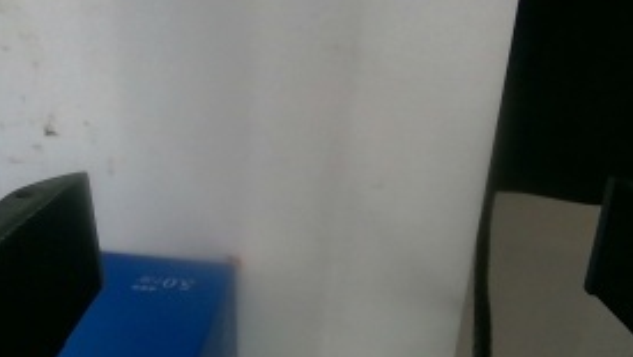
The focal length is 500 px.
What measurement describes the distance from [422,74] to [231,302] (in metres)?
0.176

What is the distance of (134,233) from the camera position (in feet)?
1.026

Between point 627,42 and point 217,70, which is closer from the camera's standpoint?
point 217,70

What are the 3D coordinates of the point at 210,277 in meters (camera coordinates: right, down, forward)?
(-0.064, 0.059, 0.299)

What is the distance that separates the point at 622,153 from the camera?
393mm

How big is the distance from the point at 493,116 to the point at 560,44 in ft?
0.497

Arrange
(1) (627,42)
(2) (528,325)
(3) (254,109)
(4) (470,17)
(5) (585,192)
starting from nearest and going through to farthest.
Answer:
(4) (470,17) < (3) (254,109) < (1) (627,42) < (5) (585,192) < (2) (528,325)

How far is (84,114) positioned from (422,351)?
10.25 inches

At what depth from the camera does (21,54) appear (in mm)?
275

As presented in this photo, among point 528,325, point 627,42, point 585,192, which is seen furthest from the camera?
point 528,325

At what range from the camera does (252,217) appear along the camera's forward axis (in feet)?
1.001

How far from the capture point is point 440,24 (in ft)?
0.856

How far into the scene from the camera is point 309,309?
1.072ft

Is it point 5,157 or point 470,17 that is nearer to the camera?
point 470,17

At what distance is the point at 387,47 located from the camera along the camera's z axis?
10.47 inches

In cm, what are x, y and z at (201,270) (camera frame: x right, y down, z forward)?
(-7.1, 5.6, 30.5)

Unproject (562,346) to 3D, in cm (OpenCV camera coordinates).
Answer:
(53.9, 36.9, 112.1)

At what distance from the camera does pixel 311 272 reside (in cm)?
31.7

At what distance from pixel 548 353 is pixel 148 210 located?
3.585ft

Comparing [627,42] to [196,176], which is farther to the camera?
[627,42]

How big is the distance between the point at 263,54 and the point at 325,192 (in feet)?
0.286

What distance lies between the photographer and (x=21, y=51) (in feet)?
0.901

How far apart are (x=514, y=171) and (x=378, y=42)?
21.3cm
